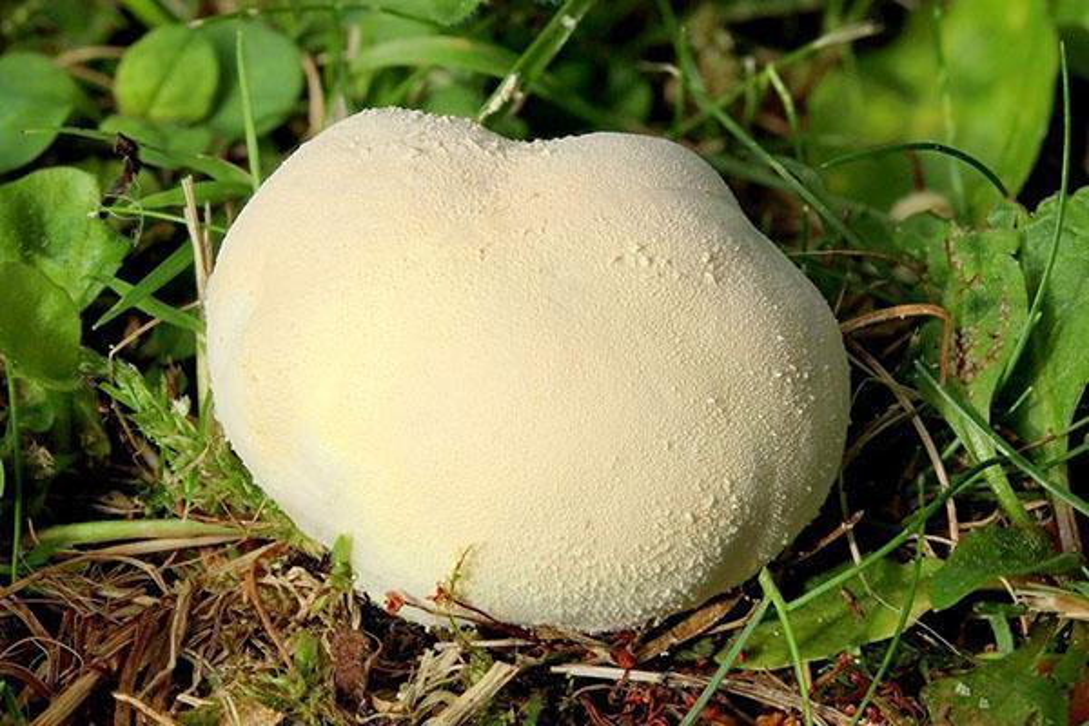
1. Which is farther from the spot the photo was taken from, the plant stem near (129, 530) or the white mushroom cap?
The plant stem.
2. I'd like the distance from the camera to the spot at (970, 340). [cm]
20.9 centimetres.
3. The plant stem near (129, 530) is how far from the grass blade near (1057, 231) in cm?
10.0 centimetres.
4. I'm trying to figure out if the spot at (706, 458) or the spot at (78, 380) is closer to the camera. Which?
The spot at (706, 458).
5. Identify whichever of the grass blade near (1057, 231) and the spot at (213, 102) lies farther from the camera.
The spot at (213, 102).
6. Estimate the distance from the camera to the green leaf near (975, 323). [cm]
21.0 centimetres.
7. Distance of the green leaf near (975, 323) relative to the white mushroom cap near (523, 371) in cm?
6.1 centimetres.
